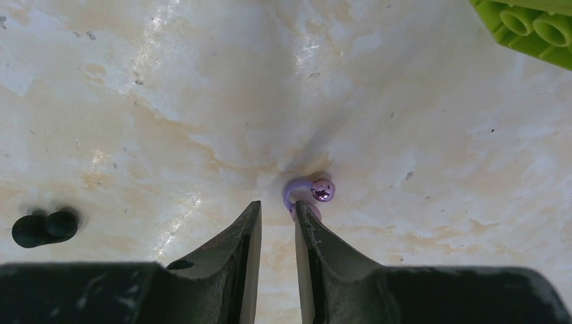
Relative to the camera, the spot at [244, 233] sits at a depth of 97mm.
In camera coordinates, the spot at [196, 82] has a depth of 124mm.
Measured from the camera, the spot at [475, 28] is 124mm away.
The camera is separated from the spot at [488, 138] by 160mm.
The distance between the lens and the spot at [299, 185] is 161mm.
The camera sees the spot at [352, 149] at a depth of 153mm.
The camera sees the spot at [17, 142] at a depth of 130mm.
